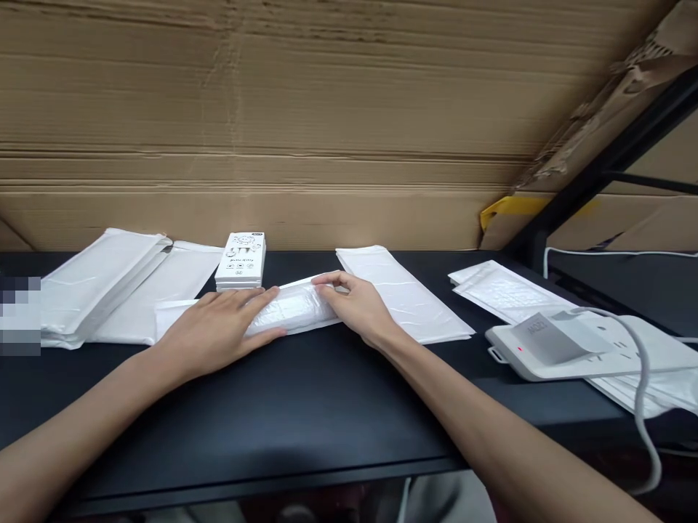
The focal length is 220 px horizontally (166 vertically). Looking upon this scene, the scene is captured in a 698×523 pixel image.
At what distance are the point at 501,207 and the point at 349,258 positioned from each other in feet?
1.092

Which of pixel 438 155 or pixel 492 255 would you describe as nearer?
pixel 438 155

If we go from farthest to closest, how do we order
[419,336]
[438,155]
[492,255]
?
[492,255] → [438,155] → [419,336]

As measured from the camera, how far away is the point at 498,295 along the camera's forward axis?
0.405 metres

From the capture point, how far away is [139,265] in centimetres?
27.8

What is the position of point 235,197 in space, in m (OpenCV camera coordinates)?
(-0.199, -0.148, 0.356)

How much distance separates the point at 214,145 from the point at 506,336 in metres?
0.524

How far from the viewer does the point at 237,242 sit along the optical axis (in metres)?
0.368

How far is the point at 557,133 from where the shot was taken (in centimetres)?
43.9

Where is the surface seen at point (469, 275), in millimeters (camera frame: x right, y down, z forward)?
(201, 32, 447)

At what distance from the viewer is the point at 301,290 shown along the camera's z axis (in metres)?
0.296

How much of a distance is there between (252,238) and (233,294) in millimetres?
181

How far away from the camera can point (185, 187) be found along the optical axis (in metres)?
0.316

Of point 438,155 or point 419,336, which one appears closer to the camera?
point 419,336

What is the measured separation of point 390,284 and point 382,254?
0.104 meters

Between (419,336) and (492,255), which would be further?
(492,255)

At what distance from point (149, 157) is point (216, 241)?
20.2cm

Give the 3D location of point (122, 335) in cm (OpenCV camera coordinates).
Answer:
(-26.4, 11.5, 21.3)

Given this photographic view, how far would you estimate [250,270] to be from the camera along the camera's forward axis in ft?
1.039

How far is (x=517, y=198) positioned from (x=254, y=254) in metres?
0.512

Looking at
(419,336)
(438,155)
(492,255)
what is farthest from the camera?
(492,255)

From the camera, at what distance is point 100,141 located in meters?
0.229

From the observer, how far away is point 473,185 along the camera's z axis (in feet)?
1.591
